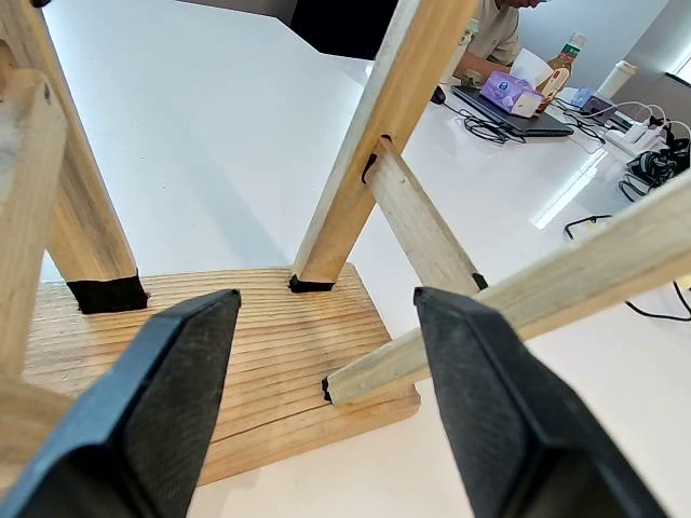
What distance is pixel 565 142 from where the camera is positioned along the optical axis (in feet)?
2.947

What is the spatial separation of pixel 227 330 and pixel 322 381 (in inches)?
5.33

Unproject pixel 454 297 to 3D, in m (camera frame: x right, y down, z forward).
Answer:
(0.031, 0.005, 0.088)

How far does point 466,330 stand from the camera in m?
0.070

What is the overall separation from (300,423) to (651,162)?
46.07 inches

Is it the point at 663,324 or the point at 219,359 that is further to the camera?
the point at 663,324

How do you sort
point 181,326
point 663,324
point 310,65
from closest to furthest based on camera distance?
point 181,326 → point 663,324 → point 310,65

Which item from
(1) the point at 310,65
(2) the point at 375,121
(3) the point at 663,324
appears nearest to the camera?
(2) the point at 375,121

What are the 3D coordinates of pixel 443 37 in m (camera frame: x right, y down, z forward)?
(0.050, -0.112, 0.153)

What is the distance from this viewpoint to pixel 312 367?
0.222 m

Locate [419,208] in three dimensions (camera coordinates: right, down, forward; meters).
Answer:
(0.040, -0.033, 0.159)

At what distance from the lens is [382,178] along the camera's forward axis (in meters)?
0.184

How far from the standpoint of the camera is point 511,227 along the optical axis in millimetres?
494

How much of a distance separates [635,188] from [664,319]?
1.818 feet

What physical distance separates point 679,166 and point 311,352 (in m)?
1.230

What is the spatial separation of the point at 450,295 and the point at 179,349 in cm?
6.8

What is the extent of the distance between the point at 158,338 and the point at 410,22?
0.166 m

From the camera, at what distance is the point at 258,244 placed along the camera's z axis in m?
0.306

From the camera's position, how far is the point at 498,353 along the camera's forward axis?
6.3 cm

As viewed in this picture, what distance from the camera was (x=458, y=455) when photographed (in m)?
0.075

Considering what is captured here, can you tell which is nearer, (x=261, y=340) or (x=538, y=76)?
(x=261, y=340)

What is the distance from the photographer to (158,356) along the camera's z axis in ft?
0.206
